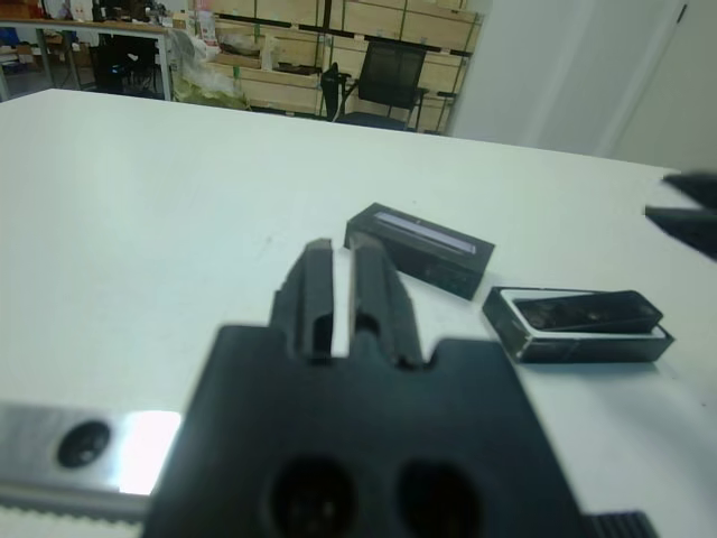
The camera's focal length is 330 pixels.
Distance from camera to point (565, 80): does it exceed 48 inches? yes
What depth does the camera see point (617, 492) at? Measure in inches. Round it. 6
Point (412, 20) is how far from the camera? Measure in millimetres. 2450
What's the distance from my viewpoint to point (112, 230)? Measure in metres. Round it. 0.28
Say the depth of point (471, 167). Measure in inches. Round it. 21
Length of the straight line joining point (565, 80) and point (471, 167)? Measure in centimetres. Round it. 259
